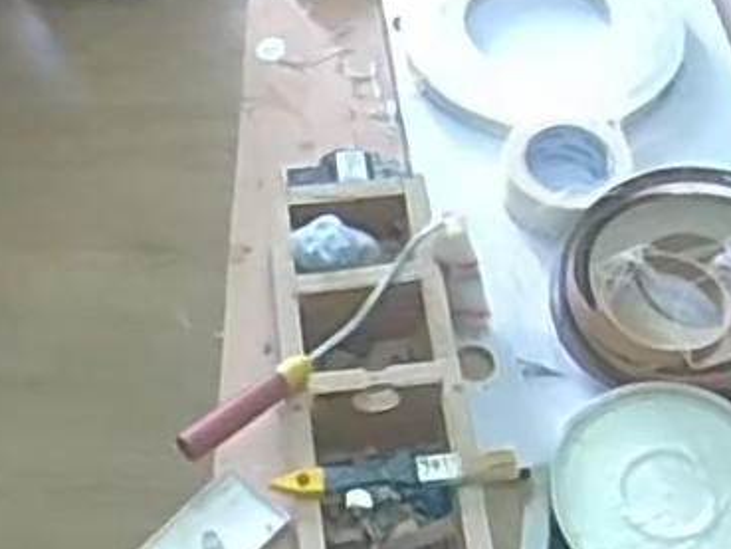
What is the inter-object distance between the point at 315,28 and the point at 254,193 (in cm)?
23.0

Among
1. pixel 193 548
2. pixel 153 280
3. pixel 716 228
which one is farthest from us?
pixel 153 280

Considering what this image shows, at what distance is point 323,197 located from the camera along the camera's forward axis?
1.11m

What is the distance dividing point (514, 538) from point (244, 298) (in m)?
0.32

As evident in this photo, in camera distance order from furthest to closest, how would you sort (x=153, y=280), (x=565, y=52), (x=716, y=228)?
(x=153, y=280) > (x=565, y=52) > (x=716, y=228)

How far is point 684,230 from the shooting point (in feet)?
3.72

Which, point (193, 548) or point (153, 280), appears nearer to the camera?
point (193, 548)

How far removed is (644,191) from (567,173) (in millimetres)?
94

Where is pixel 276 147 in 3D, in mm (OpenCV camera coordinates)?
(-88, -125, 1238)

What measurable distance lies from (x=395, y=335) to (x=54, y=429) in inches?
31.87

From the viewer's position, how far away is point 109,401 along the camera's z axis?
1.77 m

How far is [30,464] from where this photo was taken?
5.595 feet

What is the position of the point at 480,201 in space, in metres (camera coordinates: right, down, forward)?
(0.105, -0.068, 1.174)

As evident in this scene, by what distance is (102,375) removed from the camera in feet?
5.85

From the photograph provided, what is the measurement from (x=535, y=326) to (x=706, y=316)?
0.484ft

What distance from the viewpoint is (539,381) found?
1079 mm

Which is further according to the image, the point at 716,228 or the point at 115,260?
the point at 115,260

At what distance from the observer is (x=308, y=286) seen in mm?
1043

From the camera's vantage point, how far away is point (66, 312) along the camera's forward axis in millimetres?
1830

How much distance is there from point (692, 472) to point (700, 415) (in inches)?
1.92

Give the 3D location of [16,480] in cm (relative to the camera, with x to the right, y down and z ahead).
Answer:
(-47.4, 28.0, 168.7)

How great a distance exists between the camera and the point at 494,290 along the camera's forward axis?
3.673 ft

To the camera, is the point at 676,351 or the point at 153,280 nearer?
the point at 676,351
